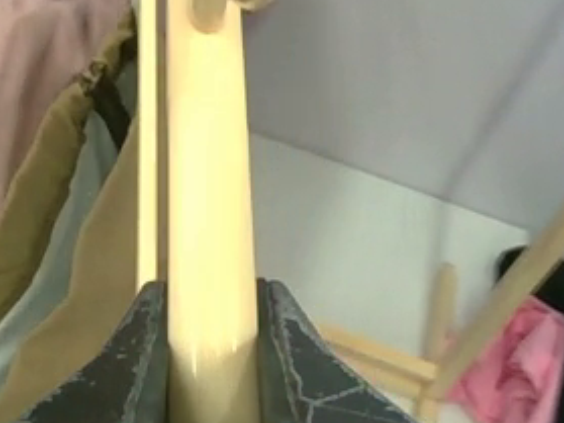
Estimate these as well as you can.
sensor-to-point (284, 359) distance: 10.4 cm
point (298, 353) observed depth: 10.6 cm
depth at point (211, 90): 12.5 cm
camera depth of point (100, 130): 30.1 cm
